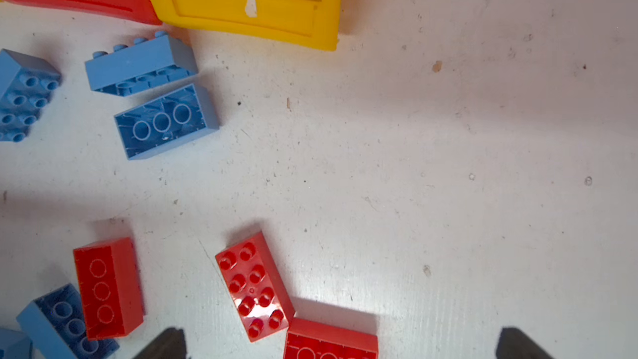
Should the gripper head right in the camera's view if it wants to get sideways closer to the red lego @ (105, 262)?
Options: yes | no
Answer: no
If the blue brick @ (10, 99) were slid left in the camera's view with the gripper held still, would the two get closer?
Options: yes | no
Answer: no
